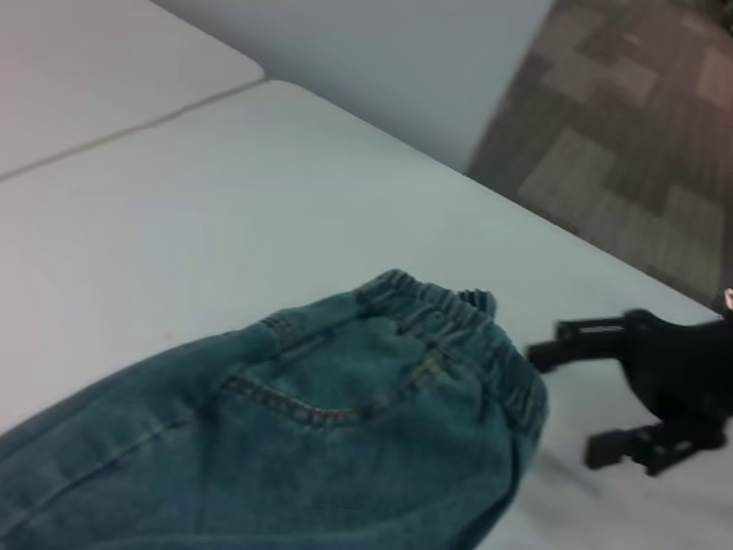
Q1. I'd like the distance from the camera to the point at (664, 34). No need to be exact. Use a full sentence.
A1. The point at (664, 34) sits 5020 millimetres from the camera.

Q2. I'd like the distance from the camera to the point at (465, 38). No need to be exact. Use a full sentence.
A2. The point at (465, 38) sits 781 millimetres from the camera.

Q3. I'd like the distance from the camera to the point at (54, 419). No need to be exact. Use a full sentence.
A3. The point at (54, 419) sits 386 millimetres from the camera.

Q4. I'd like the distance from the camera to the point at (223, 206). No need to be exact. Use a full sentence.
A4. The point at (223, 206) sits 598 millimetres from the camera.

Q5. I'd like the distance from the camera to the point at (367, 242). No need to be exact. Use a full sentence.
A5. The point at (367, 242) sits 633 millimetres from the camera.

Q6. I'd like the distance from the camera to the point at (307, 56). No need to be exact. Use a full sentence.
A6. The point at (307, 56) sits 841 millimetres from the camera.

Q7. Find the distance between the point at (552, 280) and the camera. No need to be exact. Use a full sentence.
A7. By my estimate, the point at (552, 280) is 690 millimetres from the camera.

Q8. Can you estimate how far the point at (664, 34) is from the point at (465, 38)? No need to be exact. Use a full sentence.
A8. The point at (465, 38) and the point at (664, 34) are 4656 millimetres apart.

